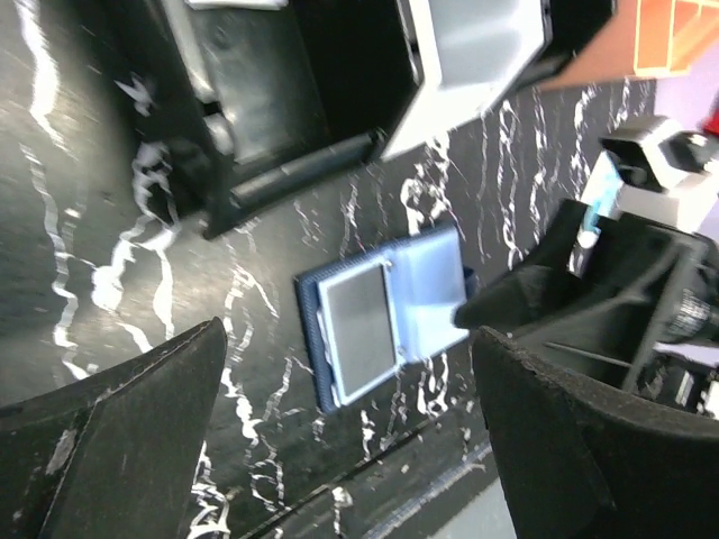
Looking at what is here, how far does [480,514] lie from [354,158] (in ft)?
1.417

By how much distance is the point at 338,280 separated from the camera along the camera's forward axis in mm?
293

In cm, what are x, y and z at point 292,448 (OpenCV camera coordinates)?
(-4.0, 12.1, 30.2)

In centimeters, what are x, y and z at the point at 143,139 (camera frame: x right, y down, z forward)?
(-10.2, -6.5, 21.4)

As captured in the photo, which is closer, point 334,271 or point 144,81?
point 144,81

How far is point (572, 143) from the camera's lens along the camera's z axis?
1.616 ft

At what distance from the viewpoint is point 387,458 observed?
1.221 ft

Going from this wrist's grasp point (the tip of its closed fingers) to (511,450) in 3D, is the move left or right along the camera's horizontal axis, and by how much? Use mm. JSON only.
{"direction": "right", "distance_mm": 42}

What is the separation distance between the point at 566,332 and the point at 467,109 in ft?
0.540

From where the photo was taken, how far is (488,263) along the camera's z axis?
16.54 inches

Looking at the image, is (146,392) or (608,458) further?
(146,392)

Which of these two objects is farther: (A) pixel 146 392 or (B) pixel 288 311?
(B) pixel 288 311

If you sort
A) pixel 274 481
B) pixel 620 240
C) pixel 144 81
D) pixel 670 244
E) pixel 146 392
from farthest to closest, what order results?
pixel 274 481
pixel 620 240
pixel 670 244
pixel 144 81
pixel 146 392

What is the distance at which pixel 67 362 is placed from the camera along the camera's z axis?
20.7cm

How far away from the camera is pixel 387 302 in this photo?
1.069ft

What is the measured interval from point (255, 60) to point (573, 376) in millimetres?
227

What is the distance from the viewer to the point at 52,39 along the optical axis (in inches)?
7.30

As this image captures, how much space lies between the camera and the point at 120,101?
0.673 ft

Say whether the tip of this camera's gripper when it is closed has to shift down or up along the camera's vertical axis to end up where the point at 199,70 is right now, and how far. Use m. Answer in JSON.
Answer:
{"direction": "up", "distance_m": 0.088}

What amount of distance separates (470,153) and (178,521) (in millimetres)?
347

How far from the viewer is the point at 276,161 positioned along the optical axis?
259mm

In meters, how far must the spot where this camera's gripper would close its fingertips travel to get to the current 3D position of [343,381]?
0.170

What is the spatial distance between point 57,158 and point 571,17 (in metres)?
0.386

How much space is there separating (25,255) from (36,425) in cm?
16.6

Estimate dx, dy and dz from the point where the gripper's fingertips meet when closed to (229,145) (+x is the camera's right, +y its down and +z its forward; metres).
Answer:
(-0.043, -0.066, 0.012)

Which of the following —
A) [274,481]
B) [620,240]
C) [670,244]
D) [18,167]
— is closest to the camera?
[18,167]

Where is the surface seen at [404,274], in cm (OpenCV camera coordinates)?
(4.0, 0.2, 33.0)
